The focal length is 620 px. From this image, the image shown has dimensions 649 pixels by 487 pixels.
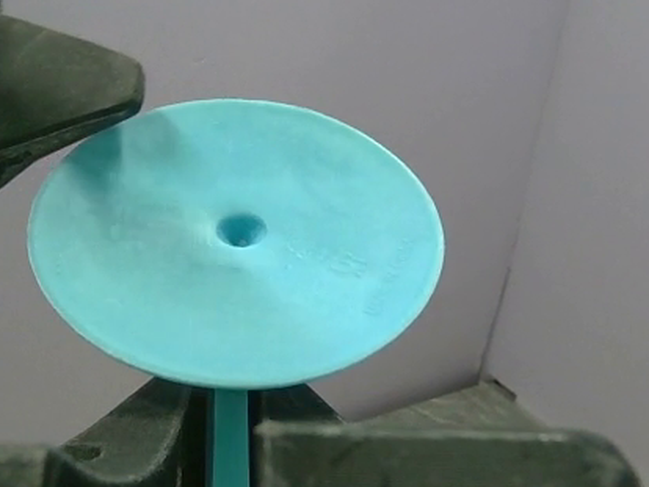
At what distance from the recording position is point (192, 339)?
9.2 centimetres

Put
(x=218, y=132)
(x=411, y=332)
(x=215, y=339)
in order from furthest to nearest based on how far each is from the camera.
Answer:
1. (x=411, y=332)
2. (x=218, y=132)
3. (x=215, y=339)

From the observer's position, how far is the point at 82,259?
9.8 cm

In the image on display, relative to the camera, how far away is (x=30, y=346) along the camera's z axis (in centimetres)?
55.7

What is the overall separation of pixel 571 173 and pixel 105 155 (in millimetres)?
753

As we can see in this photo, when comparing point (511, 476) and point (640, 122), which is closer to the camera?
point (511, 476)

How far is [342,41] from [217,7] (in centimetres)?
13.4

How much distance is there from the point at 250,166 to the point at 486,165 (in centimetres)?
69.8

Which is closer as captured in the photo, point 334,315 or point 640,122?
point 334,315

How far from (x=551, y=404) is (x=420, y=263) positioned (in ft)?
2.757

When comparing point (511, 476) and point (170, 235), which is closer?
point (511, 476)

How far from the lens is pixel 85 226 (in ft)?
0.339

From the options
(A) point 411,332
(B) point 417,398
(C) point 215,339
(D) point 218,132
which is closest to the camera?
(C) point 215,339

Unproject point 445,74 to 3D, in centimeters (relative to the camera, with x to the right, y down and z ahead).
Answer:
(13.1, -18.4, 69.2)

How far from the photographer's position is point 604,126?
0.737m

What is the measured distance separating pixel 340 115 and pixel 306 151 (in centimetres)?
52.6

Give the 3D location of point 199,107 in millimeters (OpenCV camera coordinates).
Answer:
(-27, -29, 130)

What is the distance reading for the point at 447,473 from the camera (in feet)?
0.110

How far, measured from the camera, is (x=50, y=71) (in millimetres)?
140

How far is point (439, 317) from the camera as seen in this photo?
85.4cm

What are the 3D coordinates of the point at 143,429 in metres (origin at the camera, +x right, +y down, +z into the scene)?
(-0.025, 0.026, 0.082)

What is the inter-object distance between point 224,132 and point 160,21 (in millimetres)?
435

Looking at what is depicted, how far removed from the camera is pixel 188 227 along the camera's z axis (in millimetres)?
111
